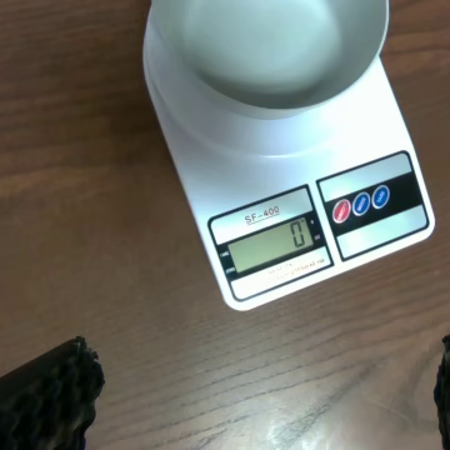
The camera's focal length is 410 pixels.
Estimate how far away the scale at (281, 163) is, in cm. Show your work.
Real size ≈ 15.0 cm
Opposite edges: (177, 170), (391, 93)
Apparent size = √((391 - 177)² + (170 - 93)²) = 227 px
Depth = focal length · real size / apparent size = 410 · 15.0 / 227 = 27.1 cm
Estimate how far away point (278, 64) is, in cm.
24.4
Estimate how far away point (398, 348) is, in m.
0.28
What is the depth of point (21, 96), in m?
0.26
